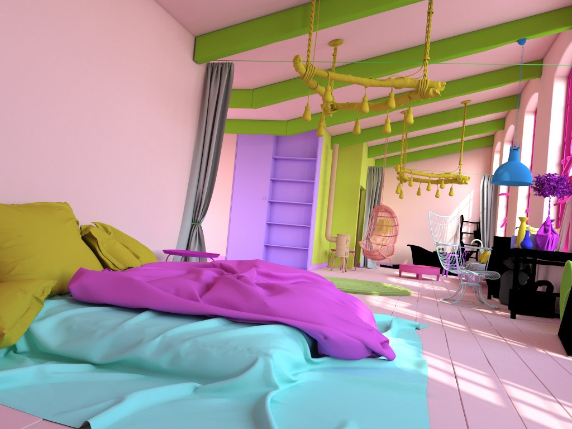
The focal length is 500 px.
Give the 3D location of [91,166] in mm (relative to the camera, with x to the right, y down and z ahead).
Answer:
(-1660, -456, 4225)

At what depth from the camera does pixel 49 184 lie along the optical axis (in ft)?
12.4

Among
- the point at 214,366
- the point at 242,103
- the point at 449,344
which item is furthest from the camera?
the point at 242,103

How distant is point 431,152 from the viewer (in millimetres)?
14811

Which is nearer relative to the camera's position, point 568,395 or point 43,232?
point 568,395

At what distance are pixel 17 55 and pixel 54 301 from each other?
1775 mm

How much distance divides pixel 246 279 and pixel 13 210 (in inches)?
58.7

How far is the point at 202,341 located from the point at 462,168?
45.1ft

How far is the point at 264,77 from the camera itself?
24.2 ft

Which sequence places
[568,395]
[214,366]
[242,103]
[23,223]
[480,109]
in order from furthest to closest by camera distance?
1. [480,109]
2. [242,103]
3. [23,223]
4. [568,395]
5. [214,366]

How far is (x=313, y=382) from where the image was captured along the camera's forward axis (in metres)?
2.52

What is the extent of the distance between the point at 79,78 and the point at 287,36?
248 cm

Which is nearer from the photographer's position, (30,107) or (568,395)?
(568,395)

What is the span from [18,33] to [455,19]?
525 centimetres

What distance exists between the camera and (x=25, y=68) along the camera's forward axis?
11.4 feet

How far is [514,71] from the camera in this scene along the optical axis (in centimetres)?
863

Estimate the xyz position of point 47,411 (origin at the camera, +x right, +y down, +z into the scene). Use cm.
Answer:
(-89, 71, 184)

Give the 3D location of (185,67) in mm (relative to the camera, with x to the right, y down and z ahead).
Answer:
(-1146, -1748, 5662)

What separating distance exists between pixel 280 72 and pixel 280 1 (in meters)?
1.96

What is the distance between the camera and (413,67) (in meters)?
7.17

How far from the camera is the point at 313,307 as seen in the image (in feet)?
9.20

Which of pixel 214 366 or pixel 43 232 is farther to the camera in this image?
pixel 43 232

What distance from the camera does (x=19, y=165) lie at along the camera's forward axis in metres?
3.49
